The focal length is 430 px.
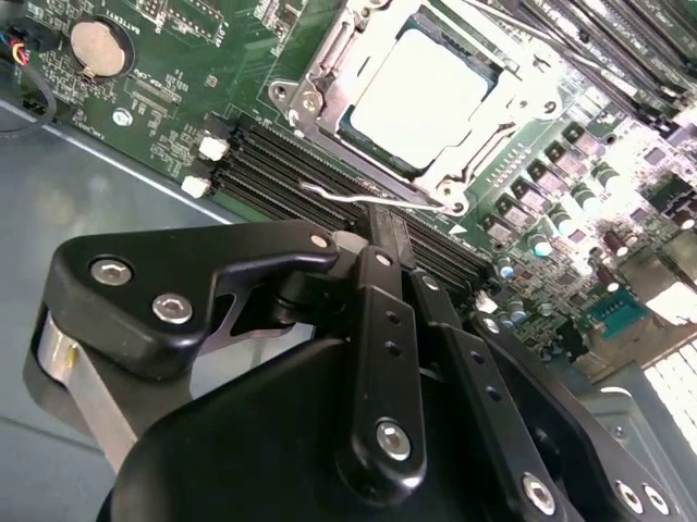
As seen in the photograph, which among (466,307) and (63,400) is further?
(466,307)

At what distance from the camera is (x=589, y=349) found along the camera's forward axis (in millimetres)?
222

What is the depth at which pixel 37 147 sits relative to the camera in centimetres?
17.1

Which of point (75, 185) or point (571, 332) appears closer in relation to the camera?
point (75, 185)

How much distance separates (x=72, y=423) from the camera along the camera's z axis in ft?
0.259

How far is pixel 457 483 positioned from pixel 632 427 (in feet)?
0.546

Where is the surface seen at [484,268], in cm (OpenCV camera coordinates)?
(6.9, 0.5, 21.8)

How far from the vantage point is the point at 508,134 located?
176mm

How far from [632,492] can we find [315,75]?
157 millimetres

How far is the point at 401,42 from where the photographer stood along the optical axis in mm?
154

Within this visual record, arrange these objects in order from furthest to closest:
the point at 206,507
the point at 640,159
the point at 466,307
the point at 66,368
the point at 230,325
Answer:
the point at 466,307, the point at 640,159, the point at 230,325, the point at 66,368, the point at 206,507

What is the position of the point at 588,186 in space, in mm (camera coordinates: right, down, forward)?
(109, -33, 193)

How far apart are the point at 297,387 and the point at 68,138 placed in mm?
172

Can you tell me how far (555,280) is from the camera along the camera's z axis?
0.735 ft

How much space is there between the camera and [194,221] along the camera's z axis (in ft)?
0.634

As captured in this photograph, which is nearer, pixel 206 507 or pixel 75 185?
pixel 206 507

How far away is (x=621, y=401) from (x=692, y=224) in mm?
87

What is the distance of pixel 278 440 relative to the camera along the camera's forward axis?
0.205 ft

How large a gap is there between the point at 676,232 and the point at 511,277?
78 millimetres

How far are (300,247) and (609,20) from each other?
0.142 meters

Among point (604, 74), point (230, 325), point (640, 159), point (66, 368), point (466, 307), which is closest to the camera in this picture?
point (66, 368)

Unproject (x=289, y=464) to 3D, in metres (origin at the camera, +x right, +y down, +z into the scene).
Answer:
(-0.008, 0.029, 0.060)

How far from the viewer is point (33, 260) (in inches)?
5.41
